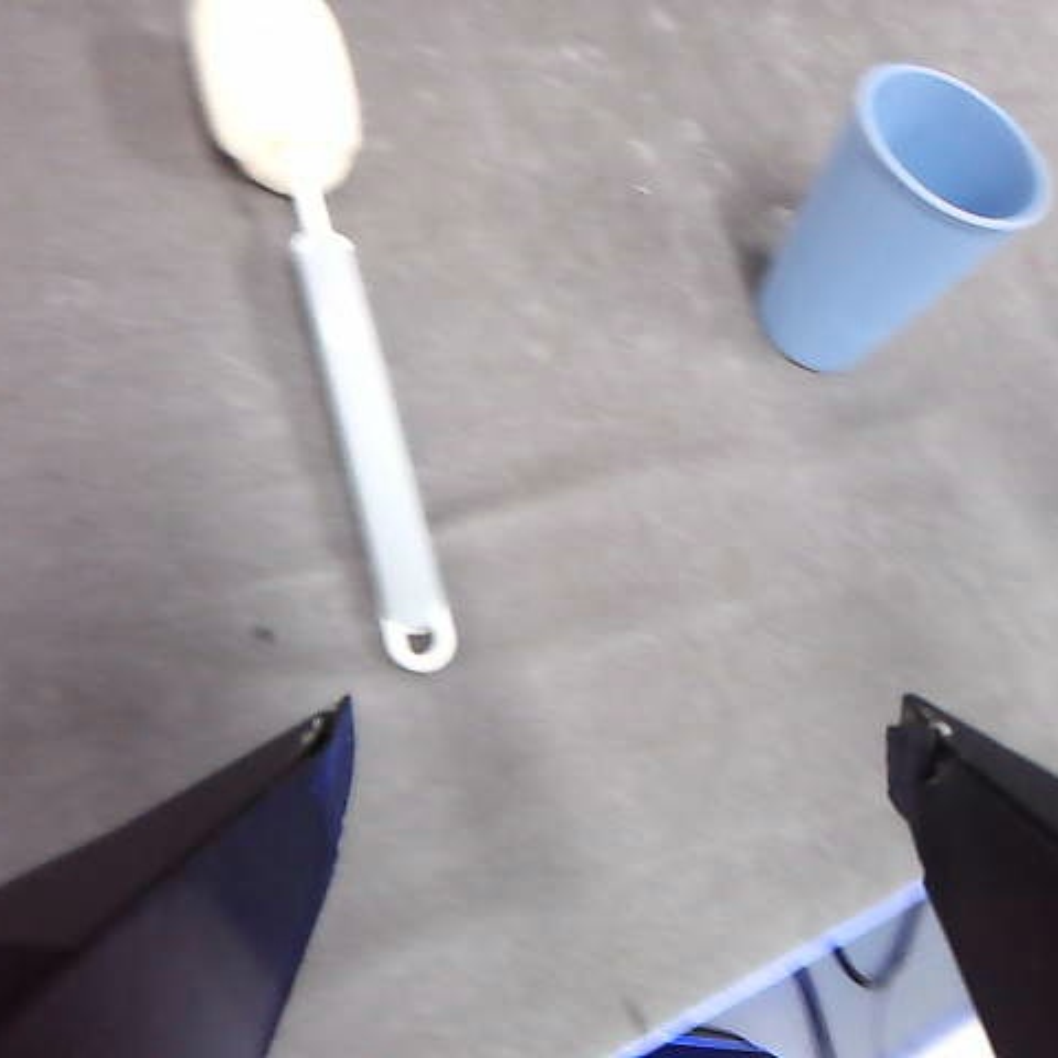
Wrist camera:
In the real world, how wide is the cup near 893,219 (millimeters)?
My estimate is 72 millimeters.

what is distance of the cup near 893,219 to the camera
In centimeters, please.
The camera is 35.3 centimeters from the cup near 893,219.

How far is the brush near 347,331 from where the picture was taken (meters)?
I'd estimate 0.345 meters.

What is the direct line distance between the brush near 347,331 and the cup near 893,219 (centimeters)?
I get 19.5 centimeters.

